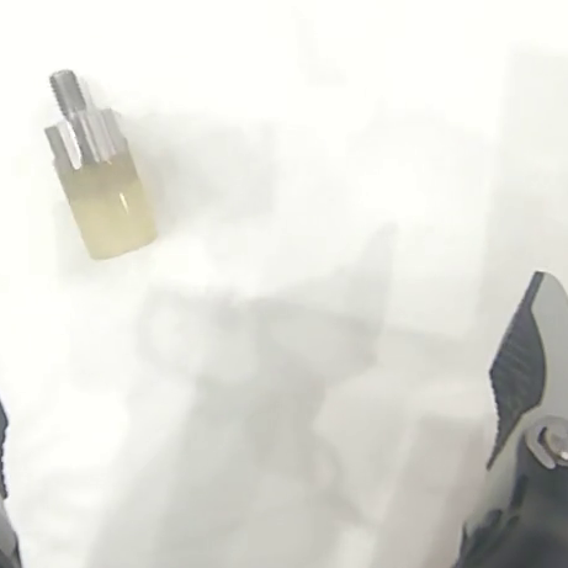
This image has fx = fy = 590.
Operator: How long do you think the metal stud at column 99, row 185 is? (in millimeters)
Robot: 63mm
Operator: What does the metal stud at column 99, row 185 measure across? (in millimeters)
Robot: 25mm
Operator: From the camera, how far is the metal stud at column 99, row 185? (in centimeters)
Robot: 19.5cm
